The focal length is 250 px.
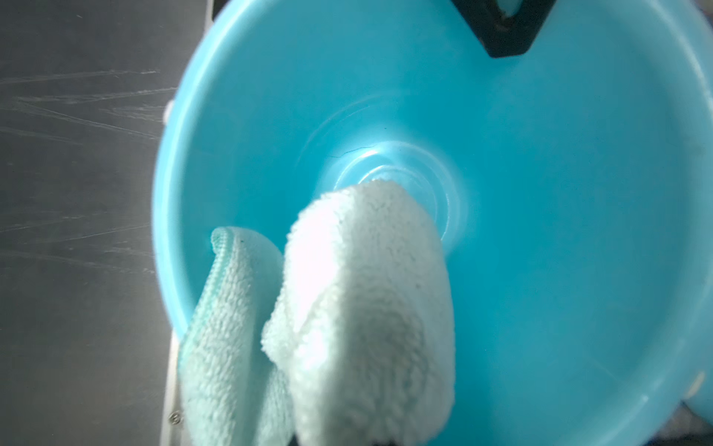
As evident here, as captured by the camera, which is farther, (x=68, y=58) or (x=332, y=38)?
(x=68, y=58)

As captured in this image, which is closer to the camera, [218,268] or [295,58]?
[218,268]

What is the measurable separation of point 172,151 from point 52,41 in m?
0.31

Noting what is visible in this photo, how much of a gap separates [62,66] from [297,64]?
0.31 m

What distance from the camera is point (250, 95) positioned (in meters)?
0.12

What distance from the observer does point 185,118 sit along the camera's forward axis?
0.335 feet

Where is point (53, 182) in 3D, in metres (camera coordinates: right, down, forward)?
(-0.291, -0.034, 0.246)

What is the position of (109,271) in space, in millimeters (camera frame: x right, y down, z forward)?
(-238, 49, 249)

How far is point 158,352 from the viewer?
9.88 inches

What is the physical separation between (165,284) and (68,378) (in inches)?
10.29

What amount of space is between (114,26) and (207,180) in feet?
0.97

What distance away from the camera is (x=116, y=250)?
251mm

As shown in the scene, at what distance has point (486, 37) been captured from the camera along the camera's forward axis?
90mm

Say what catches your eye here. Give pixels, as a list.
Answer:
- cloth (365,308)

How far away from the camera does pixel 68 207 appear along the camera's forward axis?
9.73 inches

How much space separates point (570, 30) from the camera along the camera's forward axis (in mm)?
91

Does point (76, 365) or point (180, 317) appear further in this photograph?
point (76, 365)

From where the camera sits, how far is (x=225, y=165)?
12.2 cm
